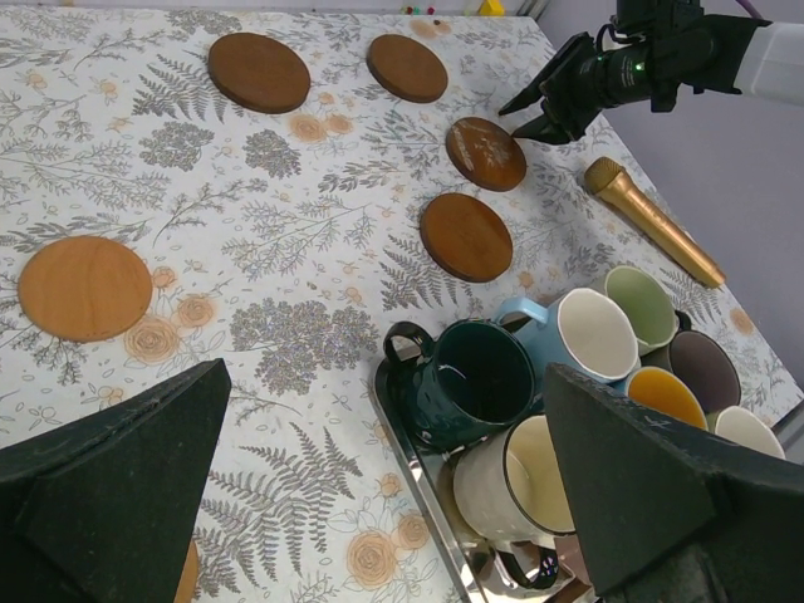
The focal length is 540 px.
- Reading the image line by line, starting at the top like a page of text, which of the gold microphone or the dark green cup comes later?
a) the gold microphone
b) the dark green cup
- b
- One person says the dark green cup is left of the gold microphone in the camera view; another says right. Which word did the correct person use: right or left?
a) left
b) right
- a
- Pushed sideways the short way to the frame's border, which border does the gold microphone hit, right or left?
a) left
b) right
- b
- Moving the flowery cloth located at x=49, y=131 the greatest distance sideways to touch a side border, which border, left or right, would it touch?
a) right
b) left
- a
- With pixel x increasing to the right, is the flowery cloth located at x=49, y=131's x-coordinate minus the image centre's x positive or negative?
a) positive
b) negative
- b
- Pulling the glossy brown coaster located at x=260, y=76 to centre it in the picture: is the trailing edge its right or left side?
a) left
b) right
- a
